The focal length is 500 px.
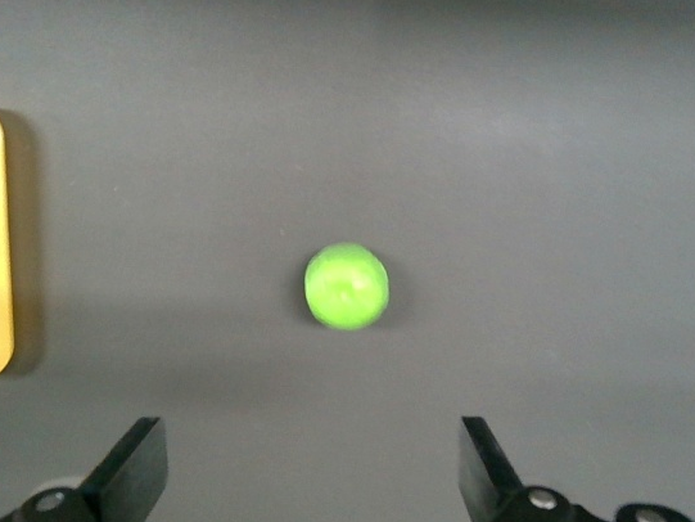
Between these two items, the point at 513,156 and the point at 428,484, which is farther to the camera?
the point at 428,484

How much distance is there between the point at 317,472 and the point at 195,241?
0.871 ft

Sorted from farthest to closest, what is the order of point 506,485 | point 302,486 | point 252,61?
point 302,486, point 252,61, point 506,485

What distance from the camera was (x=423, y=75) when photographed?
454 mm

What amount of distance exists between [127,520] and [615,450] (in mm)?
524

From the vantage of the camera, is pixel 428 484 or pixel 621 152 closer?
pixel 621 152

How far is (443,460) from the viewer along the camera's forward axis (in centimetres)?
51.0

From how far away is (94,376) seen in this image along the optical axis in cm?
49.2

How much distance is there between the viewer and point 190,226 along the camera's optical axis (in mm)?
472

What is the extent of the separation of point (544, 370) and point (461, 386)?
0.083m

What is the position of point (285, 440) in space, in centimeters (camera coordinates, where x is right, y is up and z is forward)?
(-6.3, -18.3, 50.4)

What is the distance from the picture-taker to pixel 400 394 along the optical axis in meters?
0.499

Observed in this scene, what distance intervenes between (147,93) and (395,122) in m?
0.231

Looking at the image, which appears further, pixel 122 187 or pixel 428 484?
pixel 428 484

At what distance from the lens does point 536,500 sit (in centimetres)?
10.4

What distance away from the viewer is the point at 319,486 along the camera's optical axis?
51.2 cm

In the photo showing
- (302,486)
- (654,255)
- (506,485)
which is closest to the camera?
(506,485)

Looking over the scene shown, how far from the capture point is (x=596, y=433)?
0.507 m

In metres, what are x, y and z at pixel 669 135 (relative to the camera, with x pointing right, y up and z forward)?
(0.299, 0.116, 0.465)

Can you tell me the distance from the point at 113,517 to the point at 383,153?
0.394 m

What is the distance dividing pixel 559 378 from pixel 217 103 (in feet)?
1.393

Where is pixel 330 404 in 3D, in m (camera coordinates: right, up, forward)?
(-0.017, -0.144, 0.499)

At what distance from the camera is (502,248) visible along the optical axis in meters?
0.478
